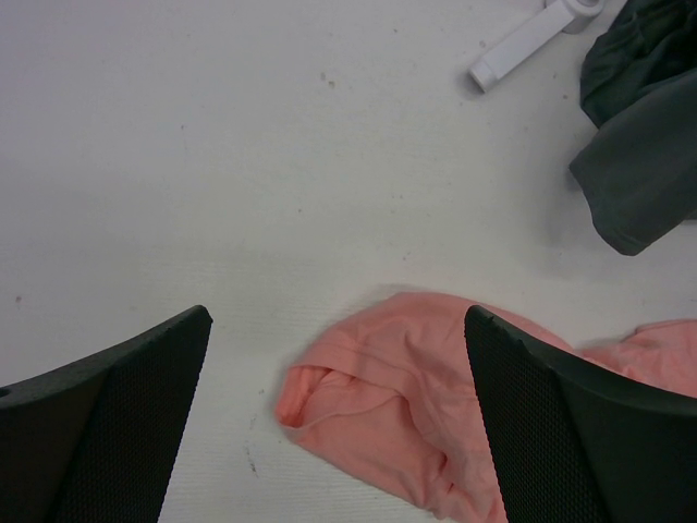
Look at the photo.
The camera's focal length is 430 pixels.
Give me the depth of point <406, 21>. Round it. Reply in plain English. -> In camera coordinates, point <406, 21> has a depth of 0.44 m.
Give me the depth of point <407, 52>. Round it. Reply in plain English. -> In camera coordinates, point <407, 52> has a depth of 0.43 m.
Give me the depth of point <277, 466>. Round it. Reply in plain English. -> In camera coordinates, point <277, 466> has a depth of 0.32 m.
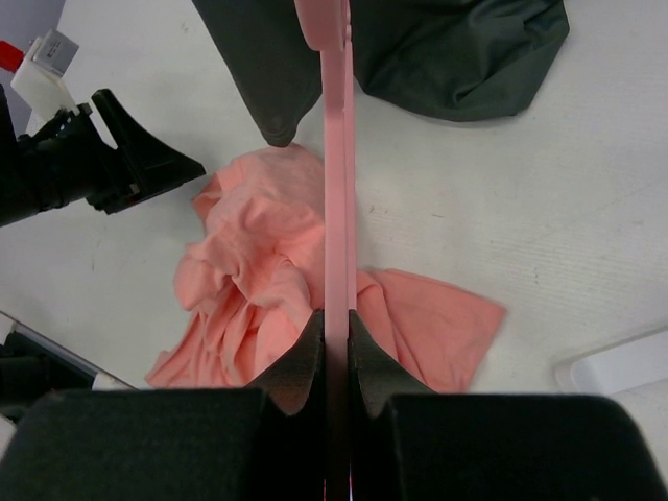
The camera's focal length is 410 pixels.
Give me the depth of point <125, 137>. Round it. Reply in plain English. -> In camera coordinates, point <125, 137> has a depth of 0.38 m.
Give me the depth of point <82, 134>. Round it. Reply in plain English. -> In camera coordinates, point <82, 134> has a depth of 0.36 m.
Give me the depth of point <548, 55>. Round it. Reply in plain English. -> In camera coordinates, point <548, 55> has a depth of 0.34 m.
